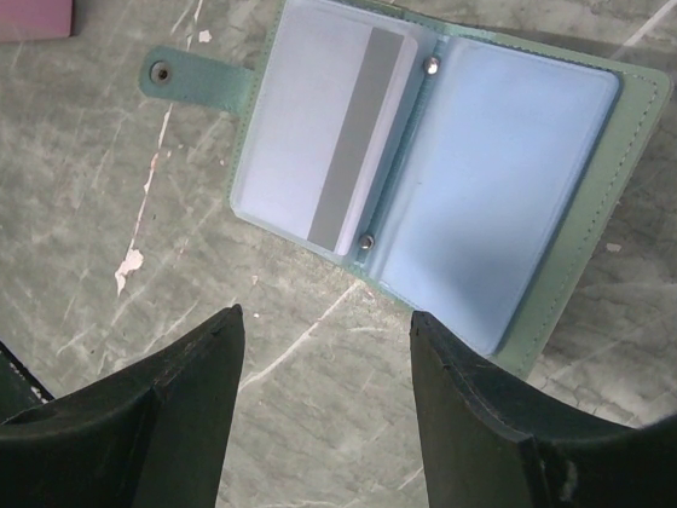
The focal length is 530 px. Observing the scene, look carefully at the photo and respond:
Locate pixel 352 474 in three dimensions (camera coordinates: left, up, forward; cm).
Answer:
(-0.6, -10.0, 23.7)

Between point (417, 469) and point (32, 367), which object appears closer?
point (417, 469)

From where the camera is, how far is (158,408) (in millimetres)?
82

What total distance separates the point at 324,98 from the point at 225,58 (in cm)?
7.2

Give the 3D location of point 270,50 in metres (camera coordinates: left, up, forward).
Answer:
(0.029, 0.085, 0.220)

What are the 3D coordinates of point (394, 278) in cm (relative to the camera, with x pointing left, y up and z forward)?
(-2.1, -0.9, 20.1)

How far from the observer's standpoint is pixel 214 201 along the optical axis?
26.0 cm

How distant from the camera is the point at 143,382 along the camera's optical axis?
0.091 meters

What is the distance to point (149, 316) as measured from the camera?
29.4 centimetres

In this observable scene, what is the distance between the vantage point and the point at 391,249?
0.663 feet

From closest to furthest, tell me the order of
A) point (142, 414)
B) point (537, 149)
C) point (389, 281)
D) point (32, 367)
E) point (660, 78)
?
point (142, 414)
point (660, 78)
point (537, 149)
point (389, 281)
point (32, 367)

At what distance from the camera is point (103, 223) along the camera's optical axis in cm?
30.6

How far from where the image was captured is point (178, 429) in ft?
0.299

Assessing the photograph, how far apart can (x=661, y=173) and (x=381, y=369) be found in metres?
0.127

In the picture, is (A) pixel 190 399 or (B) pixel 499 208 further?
(B) pixel 499 208

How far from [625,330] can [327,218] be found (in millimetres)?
115

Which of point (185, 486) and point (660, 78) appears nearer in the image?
point (185, 486)

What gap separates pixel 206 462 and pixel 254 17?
197mm

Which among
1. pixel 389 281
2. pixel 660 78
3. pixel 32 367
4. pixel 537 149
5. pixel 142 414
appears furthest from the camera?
pixel 32 367

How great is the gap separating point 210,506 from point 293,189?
0.429 feet

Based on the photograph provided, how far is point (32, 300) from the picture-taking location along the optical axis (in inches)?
13.92

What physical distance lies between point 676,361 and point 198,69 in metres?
0.212

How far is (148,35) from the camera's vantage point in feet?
0.887
